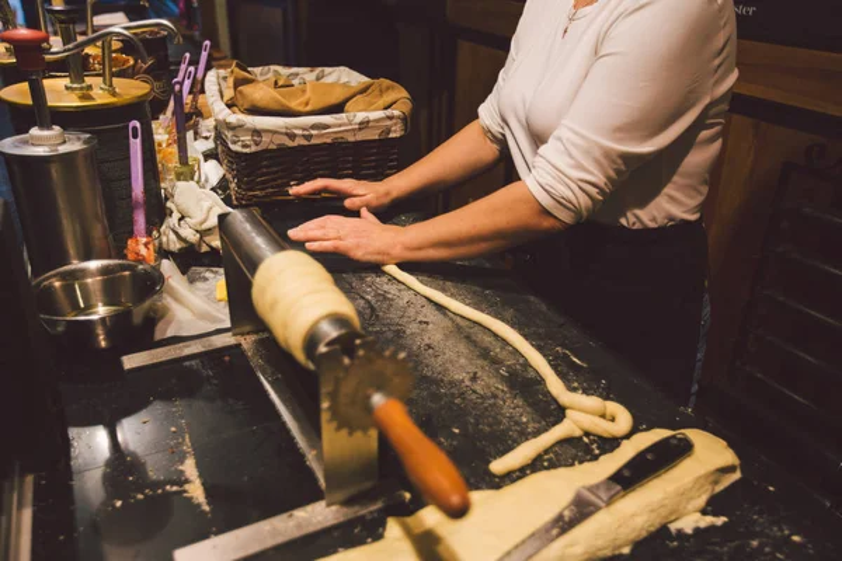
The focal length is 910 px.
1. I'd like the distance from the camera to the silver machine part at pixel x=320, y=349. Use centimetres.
Approx. 99.4 cm
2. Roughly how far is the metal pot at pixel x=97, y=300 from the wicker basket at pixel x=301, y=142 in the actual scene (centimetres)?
Approx. 51.5 cm
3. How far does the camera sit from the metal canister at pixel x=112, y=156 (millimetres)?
Approx. 1583 mm
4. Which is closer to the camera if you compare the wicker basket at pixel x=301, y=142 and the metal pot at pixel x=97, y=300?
The metal pot
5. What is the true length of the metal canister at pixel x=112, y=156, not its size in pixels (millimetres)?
Approx. 313 mm
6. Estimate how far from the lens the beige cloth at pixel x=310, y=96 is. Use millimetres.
Approx. 1785 mm
